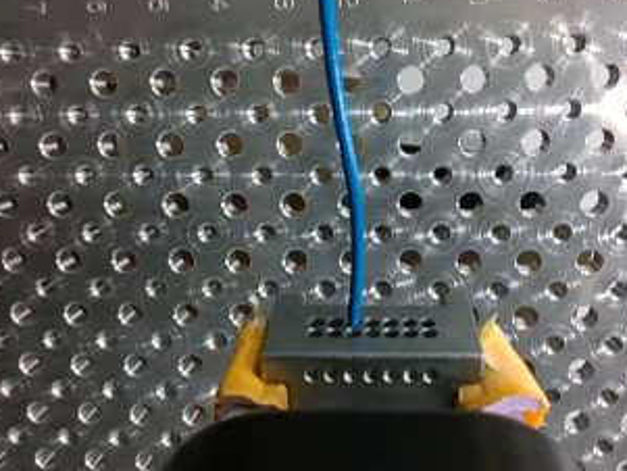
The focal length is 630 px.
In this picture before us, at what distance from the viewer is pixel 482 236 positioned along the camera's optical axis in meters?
0.21

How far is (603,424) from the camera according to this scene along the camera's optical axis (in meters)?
0.22

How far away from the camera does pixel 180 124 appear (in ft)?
0.70

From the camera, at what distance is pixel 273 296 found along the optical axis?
0.22 m

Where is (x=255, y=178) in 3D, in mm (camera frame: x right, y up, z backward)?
(-20, 19, -215)

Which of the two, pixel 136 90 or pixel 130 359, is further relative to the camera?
pixel 130 359

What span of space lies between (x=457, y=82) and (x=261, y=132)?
0.07 meters

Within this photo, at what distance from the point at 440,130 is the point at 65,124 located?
12.4 centimetres

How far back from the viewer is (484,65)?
19.6cm

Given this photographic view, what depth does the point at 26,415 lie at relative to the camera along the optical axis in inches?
9.73

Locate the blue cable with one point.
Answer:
(353, 174)

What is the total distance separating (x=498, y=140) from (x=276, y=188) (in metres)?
0.07

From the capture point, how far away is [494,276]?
0.21 m

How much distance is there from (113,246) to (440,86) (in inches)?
4.91

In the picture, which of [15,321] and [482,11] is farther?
[15,321]

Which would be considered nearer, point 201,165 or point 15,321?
point 201,165

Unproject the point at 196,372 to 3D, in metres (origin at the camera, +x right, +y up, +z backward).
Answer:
(-0.043, -0.051, -0.235)

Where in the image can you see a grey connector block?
(367,342)

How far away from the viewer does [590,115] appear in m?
0.20
